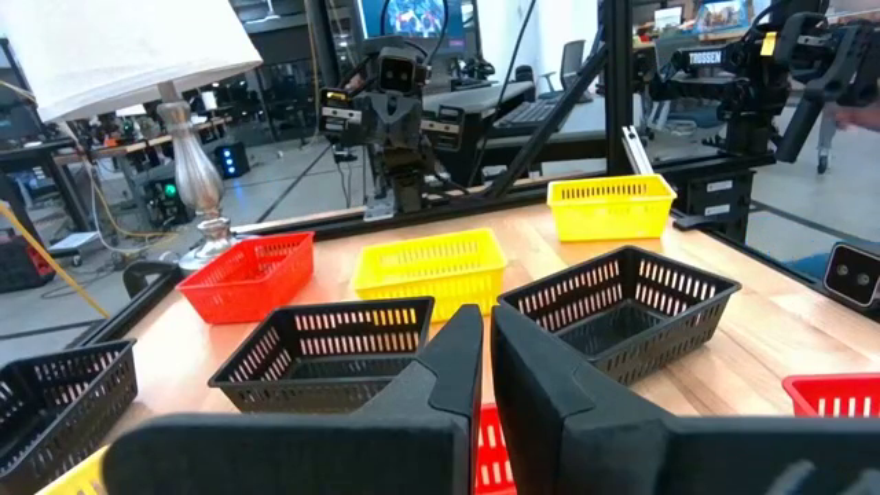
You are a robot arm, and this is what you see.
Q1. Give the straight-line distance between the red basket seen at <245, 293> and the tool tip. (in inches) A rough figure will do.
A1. 17

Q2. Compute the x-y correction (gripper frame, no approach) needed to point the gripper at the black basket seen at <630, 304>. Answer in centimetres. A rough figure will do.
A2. 17 right, then 14 down

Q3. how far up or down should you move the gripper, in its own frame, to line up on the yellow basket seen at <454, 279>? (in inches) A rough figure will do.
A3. 4 down

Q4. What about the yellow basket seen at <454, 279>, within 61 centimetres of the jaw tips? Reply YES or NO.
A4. YES.

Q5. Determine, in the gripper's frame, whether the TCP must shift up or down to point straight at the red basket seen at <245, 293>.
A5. down

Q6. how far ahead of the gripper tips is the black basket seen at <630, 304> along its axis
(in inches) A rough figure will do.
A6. 11

